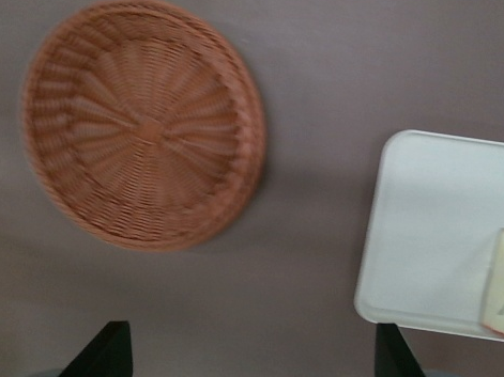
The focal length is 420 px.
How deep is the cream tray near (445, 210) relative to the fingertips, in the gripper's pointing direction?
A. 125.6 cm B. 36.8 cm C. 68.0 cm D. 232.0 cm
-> B.
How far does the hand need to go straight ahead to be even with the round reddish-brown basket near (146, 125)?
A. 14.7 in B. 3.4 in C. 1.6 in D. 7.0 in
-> A.
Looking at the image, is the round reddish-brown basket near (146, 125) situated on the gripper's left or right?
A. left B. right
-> A.
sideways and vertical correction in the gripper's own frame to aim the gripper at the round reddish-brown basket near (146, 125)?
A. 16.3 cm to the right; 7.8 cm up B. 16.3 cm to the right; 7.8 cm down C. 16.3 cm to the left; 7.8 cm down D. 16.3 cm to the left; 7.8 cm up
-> D.
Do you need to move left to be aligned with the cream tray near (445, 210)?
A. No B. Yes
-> A.
